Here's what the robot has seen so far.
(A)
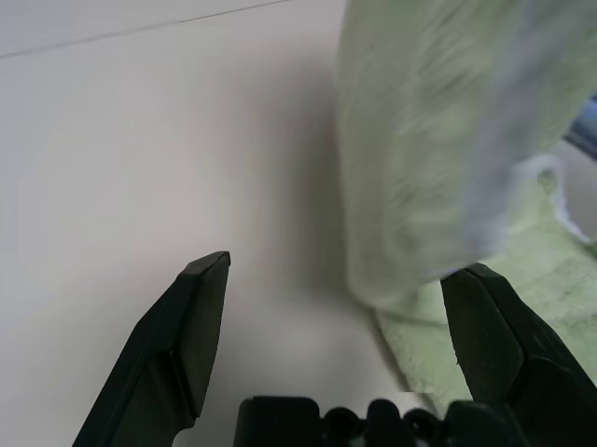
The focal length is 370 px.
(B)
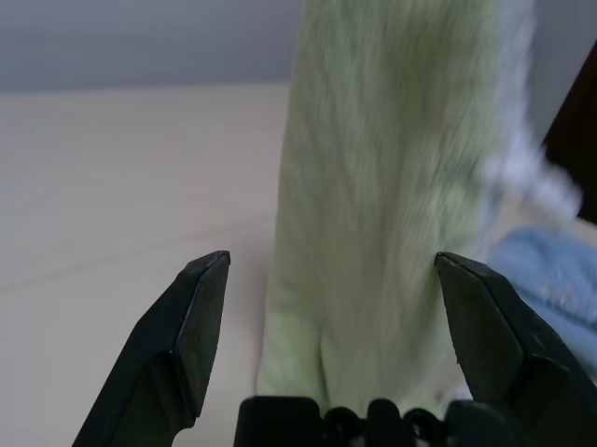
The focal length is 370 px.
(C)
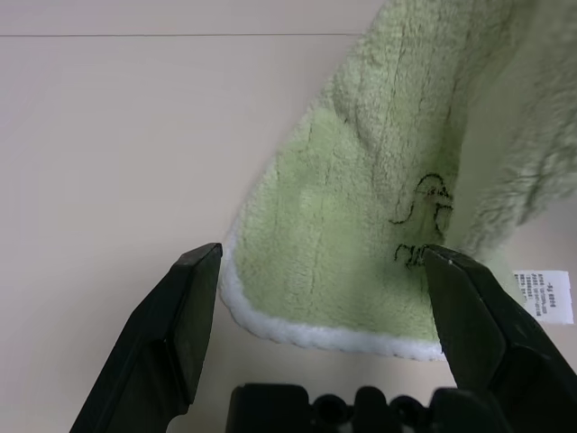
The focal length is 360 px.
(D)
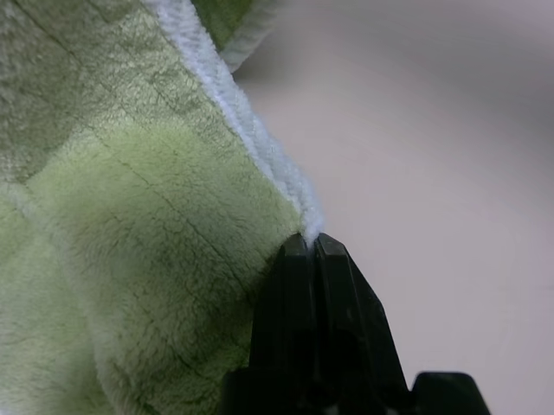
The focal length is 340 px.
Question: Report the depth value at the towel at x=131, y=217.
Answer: 4.4 inches

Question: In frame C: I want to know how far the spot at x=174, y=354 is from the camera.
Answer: 2.9 inches

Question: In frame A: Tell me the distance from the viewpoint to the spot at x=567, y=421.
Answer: 2.6 inches

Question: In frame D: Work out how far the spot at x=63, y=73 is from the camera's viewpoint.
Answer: 4.7 inches

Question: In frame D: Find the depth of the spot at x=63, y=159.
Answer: 5.0 inches

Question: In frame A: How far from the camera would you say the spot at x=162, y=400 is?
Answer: 3.0 inches

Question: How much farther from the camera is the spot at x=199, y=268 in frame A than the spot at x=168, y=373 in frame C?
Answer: 1.0 inches

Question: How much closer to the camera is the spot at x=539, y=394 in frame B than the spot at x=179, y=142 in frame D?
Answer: 1.9 inches

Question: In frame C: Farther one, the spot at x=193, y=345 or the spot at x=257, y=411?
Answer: The spot at x=193, y=345

